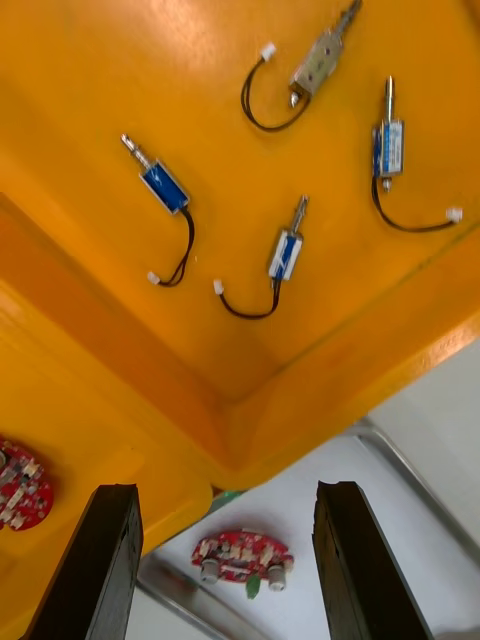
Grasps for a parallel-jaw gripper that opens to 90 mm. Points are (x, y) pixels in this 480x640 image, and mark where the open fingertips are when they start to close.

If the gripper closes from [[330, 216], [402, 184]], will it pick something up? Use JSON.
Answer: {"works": false, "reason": "finger_hits_object"}

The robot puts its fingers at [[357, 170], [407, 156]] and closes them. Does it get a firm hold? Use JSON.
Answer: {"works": true}

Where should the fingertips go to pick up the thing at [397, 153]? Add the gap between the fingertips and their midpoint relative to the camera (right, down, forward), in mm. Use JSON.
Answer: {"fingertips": [[346, 189], [418, 154]], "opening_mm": 48, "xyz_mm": [94, -85, 241]}

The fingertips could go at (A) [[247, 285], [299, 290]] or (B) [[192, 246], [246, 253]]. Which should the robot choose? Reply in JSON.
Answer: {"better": "A", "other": "misses"}

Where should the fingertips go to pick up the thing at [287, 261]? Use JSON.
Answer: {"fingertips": [[254, 251], [306, 265]]}

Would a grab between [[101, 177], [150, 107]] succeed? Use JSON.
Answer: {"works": false, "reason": "slips"}

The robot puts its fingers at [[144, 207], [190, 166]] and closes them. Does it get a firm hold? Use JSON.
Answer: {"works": true}

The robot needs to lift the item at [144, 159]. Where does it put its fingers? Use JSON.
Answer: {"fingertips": [[131, 190], [178, 150]]}

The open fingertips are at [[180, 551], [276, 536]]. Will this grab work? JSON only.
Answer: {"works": false, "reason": "finger_hits_object"}

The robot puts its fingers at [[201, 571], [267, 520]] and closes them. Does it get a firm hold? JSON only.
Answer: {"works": true}

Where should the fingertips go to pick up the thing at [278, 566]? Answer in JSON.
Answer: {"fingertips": [[198, 570], [265, 519]]}

